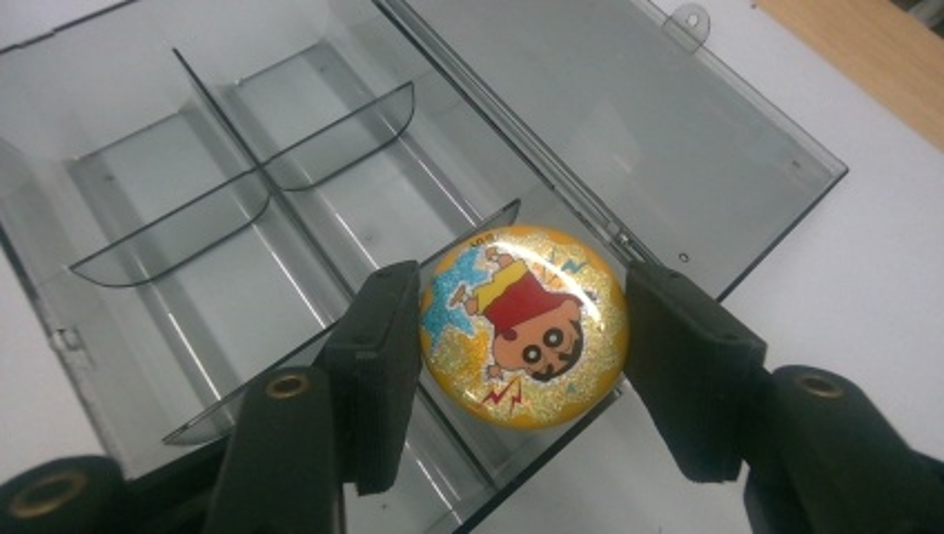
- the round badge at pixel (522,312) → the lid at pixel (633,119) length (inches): 5.9
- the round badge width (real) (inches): 1.4
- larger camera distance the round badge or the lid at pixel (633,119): lid
